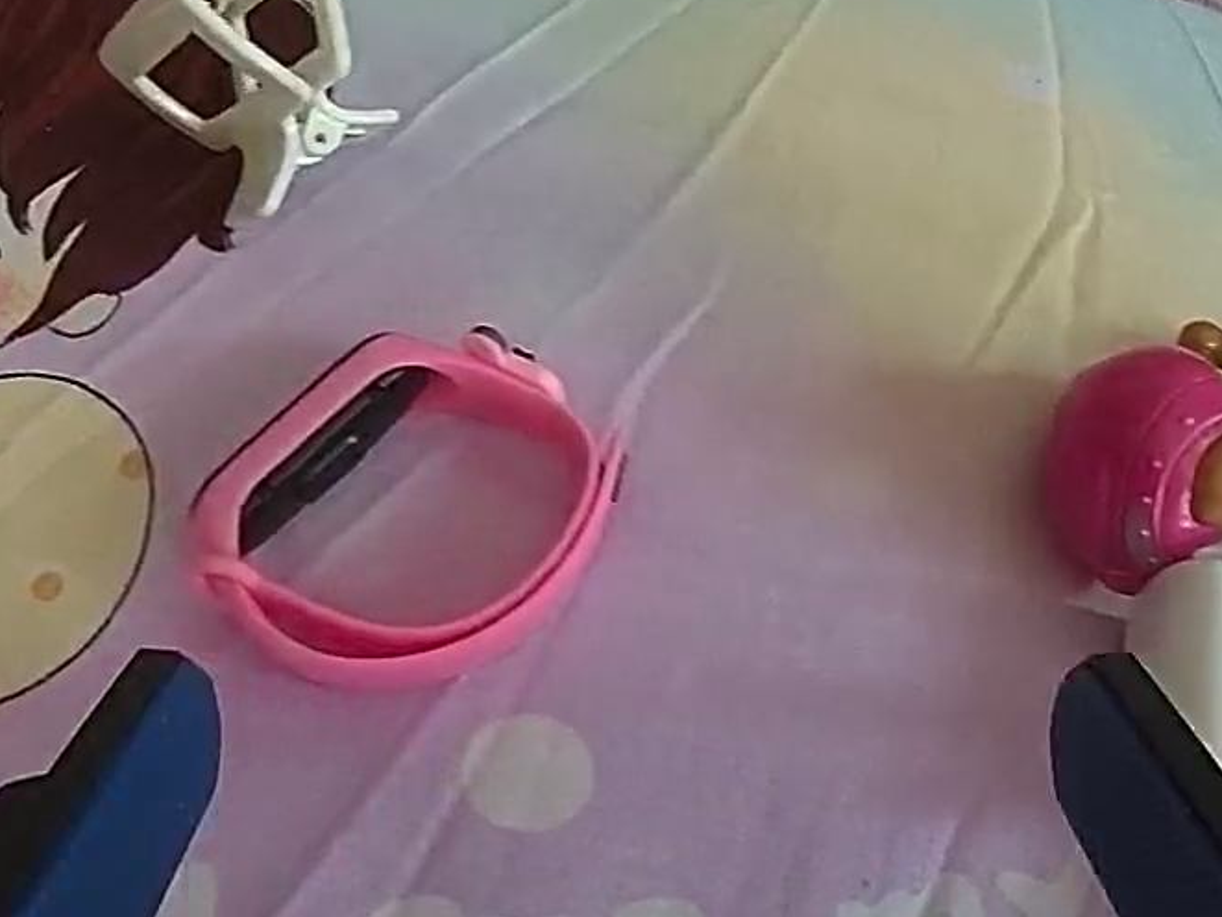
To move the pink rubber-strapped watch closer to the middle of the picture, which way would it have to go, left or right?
right
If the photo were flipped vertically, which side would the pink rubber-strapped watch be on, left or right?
left
